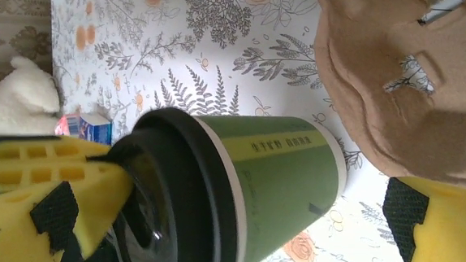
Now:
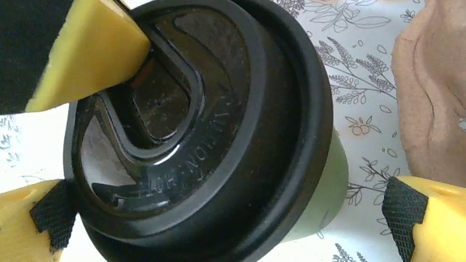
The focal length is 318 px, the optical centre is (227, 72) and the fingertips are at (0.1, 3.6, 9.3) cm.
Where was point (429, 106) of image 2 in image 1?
[357, 99]
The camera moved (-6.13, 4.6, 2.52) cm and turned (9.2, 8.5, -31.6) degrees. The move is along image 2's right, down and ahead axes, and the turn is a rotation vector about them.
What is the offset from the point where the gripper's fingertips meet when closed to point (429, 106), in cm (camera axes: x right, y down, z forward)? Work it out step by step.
Match in image 1: (357, 99)
Lens distortion: small
Corrected for the turn = (357, 99) rotated by (-9.2, -8.5, 31.6) degrees = (265, 199)
Parallax in x = 265 − 429 = -164 px
Pixels from centre = 265 − 227 = 38 px
Depth = (focal length × move right − pixels from centre × move ahead) / parallax = (318 × (-6.13) − 38 × 2.52) / (-164) = (-1949.34 − 95.76) / (-164) = -2045.1 / (-164) = 12.5 cm
Right of the camera ≈ 8.1 cm
Down from the camera ≈ 1.4 cm
Offset = (right, down, depth) − fingertips = (8.1, 1.4, 12.5) − (0.1, 3.6, 9.3) = (8.0, -2.2, 3.2) cm
Would closing now pinch that exact spot? no
